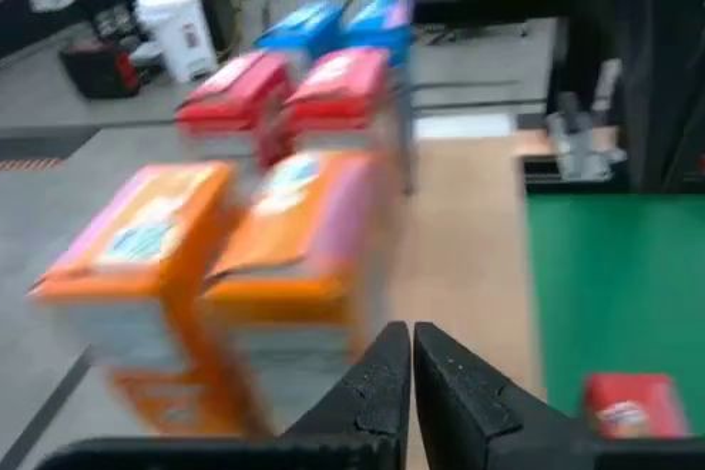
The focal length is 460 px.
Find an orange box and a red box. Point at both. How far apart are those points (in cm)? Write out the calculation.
Orange box: pixel (294, 294), depth ≈ 12.7 cm
Red box: pixel (631, 405), depth ≈ 23.7 cm
Difference in the image plane ≈ 17.0 cm
Depth difference = 23.7 − 12.7 = 11.0 cm
Distance = √(difference in the image plane² + depth difference²) = √(17.0² + 11.0²) = 20.2 cm
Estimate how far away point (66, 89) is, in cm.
378.7
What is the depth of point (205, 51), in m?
3.48
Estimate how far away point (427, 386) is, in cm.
8.6
